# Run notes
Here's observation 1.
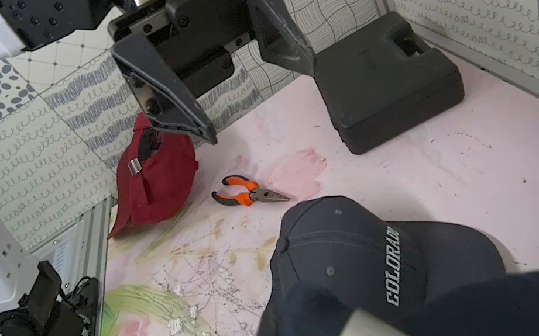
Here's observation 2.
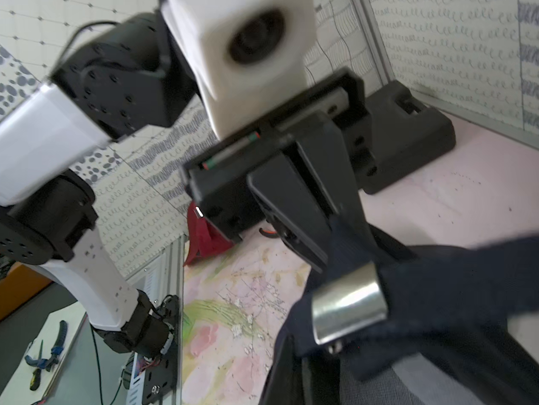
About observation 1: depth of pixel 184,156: 68.2 cm
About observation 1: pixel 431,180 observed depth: 52.0 cm
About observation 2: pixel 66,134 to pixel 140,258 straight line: 71.3 cm
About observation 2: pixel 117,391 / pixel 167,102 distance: 63.4 cm
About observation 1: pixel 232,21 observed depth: 26.7 cm
